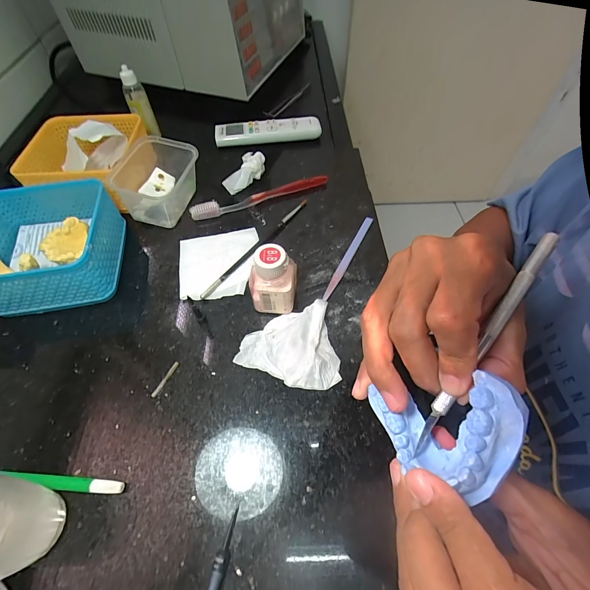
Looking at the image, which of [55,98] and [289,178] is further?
[55,98]

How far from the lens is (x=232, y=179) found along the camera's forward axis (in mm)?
422

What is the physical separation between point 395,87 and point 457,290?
1.394 metres

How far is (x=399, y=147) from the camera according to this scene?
4.602 ft

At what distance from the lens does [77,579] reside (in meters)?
0.215

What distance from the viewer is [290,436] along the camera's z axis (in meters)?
0.261

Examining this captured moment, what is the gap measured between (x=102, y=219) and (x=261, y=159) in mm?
209

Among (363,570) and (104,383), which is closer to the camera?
(363,570)

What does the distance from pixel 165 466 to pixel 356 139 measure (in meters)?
1.320

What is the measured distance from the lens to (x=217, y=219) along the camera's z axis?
40.9cm

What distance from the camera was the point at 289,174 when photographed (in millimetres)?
448

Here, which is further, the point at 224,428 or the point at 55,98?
the point at 55,98

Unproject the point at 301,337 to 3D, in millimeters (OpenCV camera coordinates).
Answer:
(6, 41, 300)

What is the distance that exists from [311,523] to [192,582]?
0.288ft

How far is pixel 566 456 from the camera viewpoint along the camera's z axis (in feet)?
0.649

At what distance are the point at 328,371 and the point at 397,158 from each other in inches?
55.17

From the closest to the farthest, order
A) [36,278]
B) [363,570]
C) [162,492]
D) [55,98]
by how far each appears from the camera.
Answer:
1. [363,570]
2. [162,492]
3. [36,278]
4. [55,98]

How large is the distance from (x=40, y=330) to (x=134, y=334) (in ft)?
0.317

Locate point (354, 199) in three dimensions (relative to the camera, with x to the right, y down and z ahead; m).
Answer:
(0.080, -0.127, 0.418)

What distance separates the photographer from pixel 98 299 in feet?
1.085

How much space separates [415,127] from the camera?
1.379m

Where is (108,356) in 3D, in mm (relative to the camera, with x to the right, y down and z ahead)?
(-181, 59, 304)

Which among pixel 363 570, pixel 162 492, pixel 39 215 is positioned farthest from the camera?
pixel 39 215
